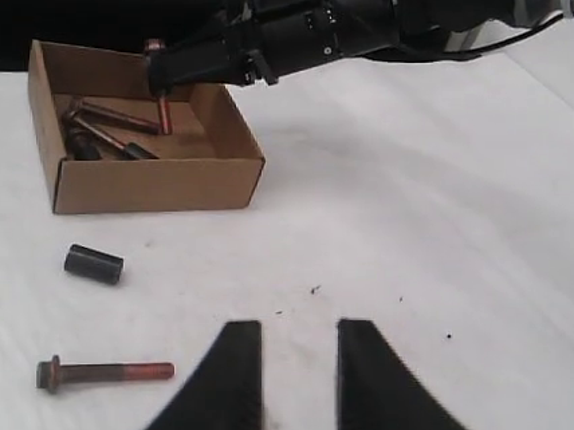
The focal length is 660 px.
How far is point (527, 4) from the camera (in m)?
0.400
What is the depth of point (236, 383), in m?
0.091
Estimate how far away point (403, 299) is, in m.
0.503
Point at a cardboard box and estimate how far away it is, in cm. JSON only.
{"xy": [208, 166], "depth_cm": 47.6}
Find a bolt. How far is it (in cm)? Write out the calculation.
Pixel: (54, 374)
Endpoints: (36, 374), (173, 374)
Apparent size = 173 - 36 = 137 px
True size: about 7.4 cm
Distance from the camera = focal length * true size / apparent size = 660 * 7.4 / 137 = 35.6 cm
